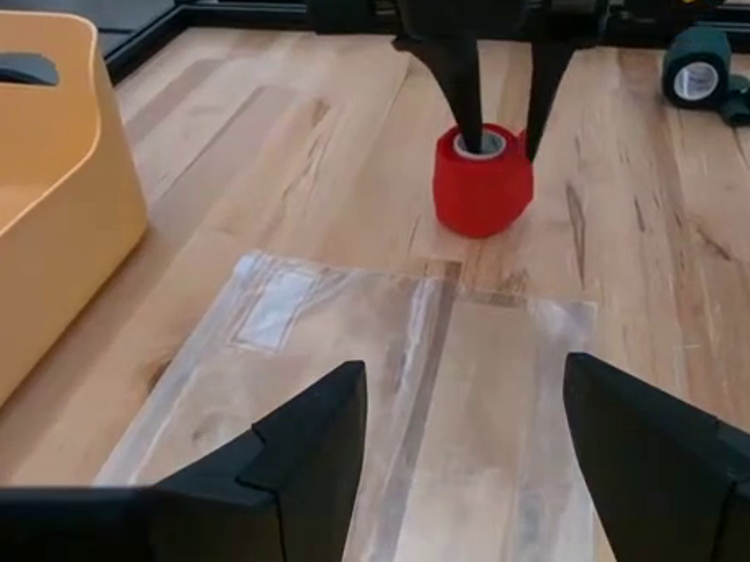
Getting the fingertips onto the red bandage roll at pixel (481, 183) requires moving 2.7 centimeters right, 1.0 centimeters up and 21.6 centimeters forward.
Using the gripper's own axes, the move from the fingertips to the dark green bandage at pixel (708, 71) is 21.6 centimeters right, 7.7 centimeters up and 34.8 centimeters forward.
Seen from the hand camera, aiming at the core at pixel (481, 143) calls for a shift up.
